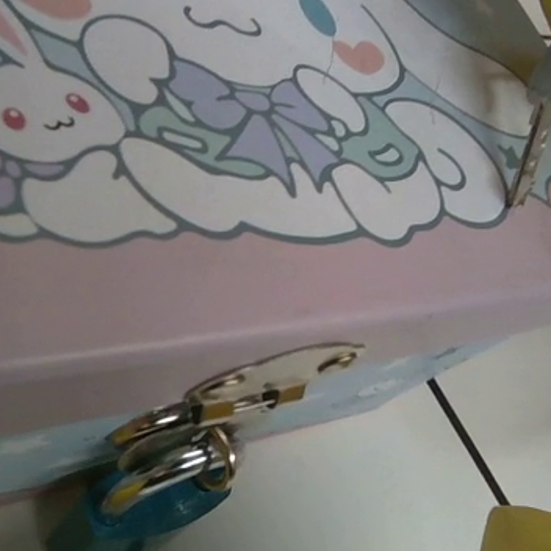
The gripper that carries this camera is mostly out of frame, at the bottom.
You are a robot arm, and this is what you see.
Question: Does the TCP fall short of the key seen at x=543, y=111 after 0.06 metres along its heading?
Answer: no

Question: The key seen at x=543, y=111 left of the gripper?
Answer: no

